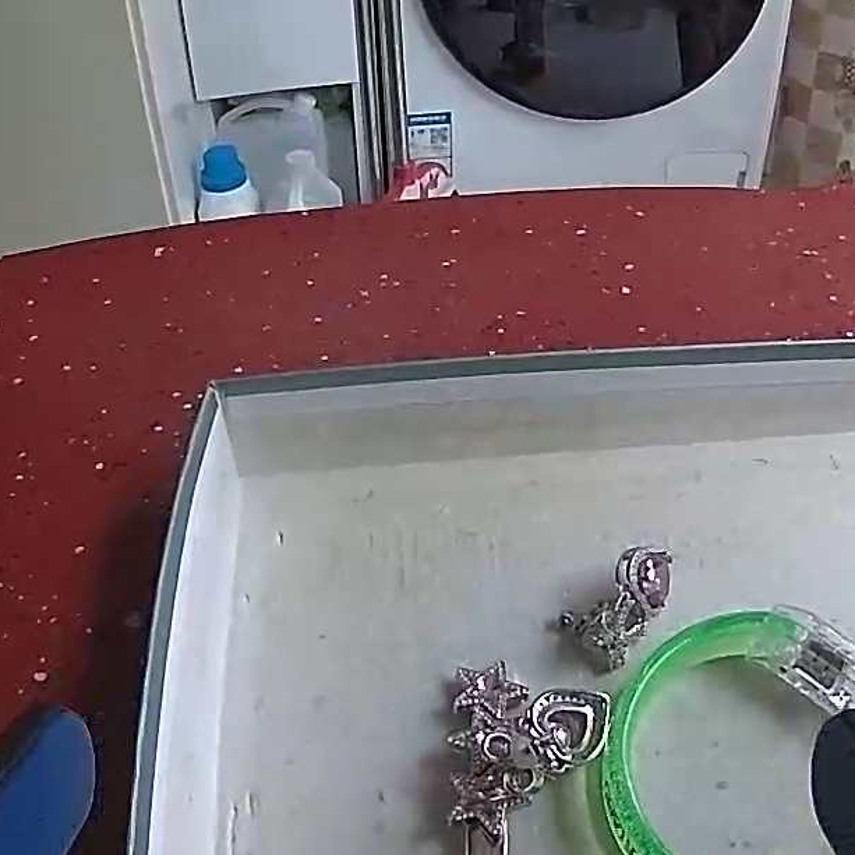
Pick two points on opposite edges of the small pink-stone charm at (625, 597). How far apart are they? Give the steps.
True size ≈ 3.1 cm
Endpoints: (583, 648), (666, 550)
Size in the image = √((666 - 583)² + (648 - 550)²) = 128 px
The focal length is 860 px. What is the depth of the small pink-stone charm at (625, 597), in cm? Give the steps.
Depth = focal length × true size / size in the image = 860 × 3.1 / 128 = 20.8 cm
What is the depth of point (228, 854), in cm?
16.8
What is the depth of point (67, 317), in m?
0.312
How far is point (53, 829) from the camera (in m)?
0.093
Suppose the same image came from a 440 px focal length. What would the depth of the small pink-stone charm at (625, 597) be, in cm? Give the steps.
Depth = focal length × true size / size in the image = 440 × 3.1 / 128 = 10.7 cm
